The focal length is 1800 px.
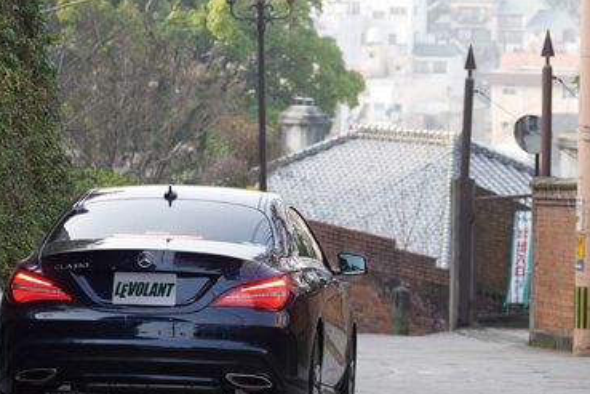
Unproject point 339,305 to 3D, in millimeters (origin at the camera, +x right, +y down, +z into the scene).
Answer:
(298, 718, 11954)

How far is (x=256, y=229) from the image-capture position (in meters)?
10.7

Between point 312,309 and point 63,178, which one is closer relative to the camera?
point 312,309

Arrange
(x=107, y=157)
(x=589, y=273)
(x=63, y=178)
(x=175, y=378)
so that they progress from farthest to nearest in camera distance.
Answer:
1. (x=107, y=157)
2. (x=589, y=273)
3. (x=63, y=178)
4. (x=175, y=378)

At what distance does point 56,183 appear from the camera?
1617 centimetres

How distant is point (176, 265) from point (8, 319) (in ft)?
3.39

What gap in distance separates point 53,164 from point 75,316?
6.16 meters

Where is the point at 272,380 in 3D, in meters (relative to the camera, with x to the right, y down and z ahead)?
(-0.12, 1.02, 10.03)

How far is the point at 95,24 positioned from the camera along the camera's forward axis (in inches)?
2384

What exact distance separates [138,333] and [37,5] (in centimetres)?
666

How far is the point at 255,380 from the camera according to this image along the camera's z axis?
10001mm

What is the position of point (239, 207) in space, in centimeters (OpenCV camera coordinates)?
(-34, 6, 1100)

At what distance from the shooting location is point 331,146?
66509mm

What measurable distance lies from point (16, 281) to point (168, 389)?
110 centimetres

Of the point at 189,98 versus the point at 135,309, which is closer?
the point at 135,309

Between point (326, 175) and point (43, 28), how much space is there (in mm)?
47701

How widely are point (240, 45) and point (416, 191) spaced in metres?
21.0

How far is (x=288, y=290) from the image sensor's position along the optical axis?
33.3 feet

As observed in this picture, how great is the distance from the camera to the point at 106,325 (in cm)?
996

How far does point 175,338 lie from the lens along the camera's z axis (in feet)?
32.5

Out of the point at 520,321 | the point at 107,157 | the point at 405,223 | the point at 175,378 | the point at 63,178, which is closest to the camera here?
the point at 175,378

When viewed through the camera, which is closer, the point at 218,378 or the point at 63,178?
the point at 218,378

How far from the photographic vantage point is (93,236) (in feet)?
34.4
